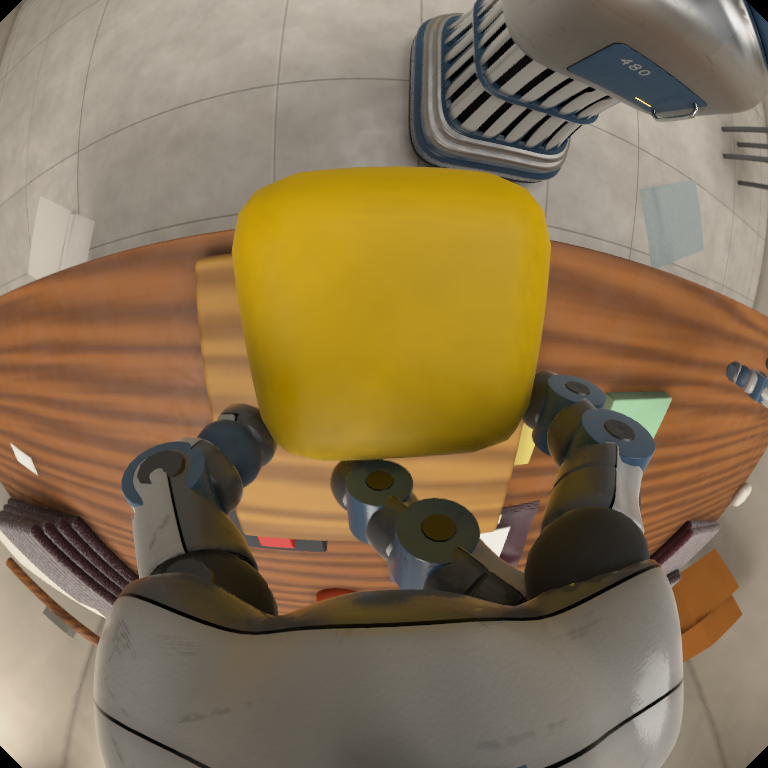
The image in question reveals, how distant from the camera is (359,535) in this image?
0.316 feet

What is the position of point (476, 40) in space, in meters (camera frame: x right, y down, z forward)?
(0.184, -0.684, 0.344)

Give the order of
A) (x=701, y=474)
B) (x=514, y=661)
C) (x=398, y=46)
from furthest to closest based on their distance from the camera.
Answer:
1. (x=398, y=46)
2. (x=701, y=474)
3. (x=514, y=661)

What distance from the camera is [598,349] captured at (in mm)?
316

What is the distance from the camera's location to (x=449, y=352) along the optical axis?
75 mm

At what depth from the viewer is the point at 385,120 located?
736mm

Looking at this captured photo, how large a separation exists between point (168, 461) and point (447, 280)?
3.30 inches

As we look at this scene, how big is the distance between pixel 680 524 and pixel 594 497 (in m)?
1.16

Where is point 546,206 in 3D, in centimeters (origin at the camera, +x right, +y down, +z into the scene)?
(55.8, -61.0, 87.6)

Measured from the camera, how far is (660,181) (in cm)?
77.6

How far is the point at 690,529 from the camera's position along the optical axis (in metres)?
0.59

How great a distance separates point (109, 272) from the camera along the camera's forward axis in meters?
0.24

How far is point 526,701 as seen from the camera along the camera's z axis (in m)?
0.02

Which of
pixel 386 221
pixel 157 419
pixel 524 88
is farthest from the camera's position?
pixel 524 88

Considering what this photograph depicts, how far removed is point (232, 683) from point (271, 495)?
1.065 feet

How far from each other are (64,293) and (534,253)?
1.542ft

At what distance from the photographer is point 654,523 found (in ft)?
1.88

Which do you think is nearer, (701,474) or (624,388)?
(624,388)

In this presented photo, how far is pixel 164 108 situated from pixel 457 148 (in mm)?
1010

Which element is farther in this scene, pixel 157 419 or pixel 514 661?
pixel 157 419

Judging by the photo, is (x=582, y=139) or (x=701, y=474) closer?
(x=701, y=474)

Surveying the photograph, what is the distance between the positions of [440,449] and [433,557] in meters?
0.03

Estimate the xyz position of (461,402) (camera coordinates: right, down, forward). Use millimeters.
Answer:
(20, 5, 82)
